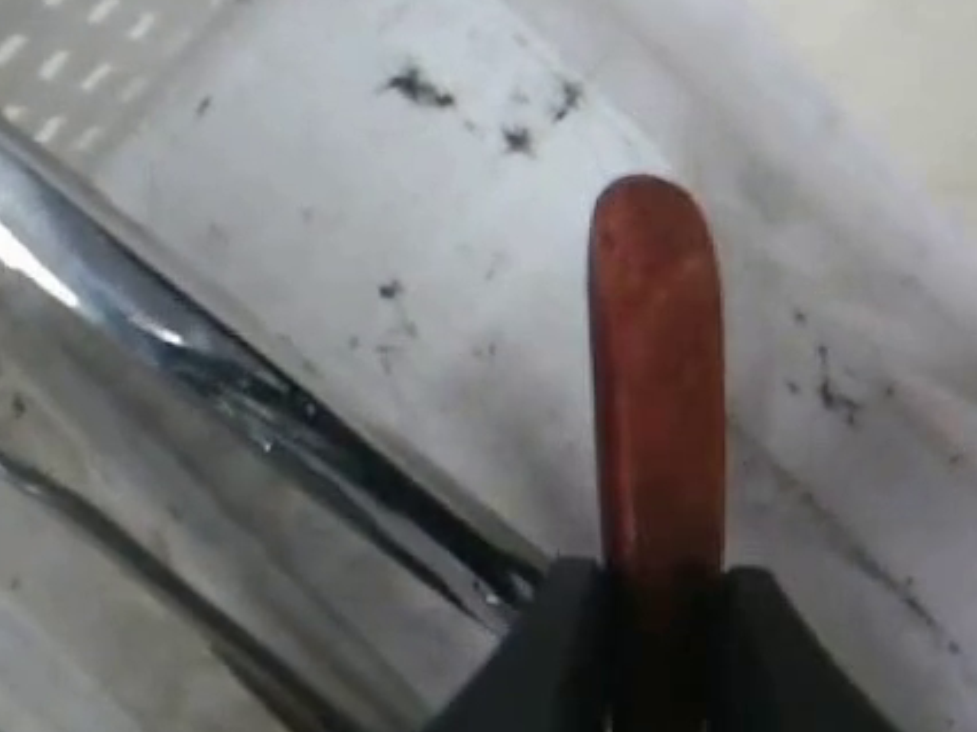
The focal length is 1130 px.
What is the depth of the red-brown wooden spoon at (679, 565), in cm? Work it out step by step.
True size ≈ 1.1 cm
Opposite edges: (605, 568), (722, 564)
Apparent size = √((722 − 605)² + (568 − 564)²) = 117 px
Distance from the camera = focal length × true size ÷ apparent size = 1130 × 1.1 ÷ 117 = 10.6 cm
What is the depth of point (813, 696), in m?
0.088
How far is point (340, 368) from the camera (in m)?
0.155
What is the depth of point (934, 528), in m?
0.148
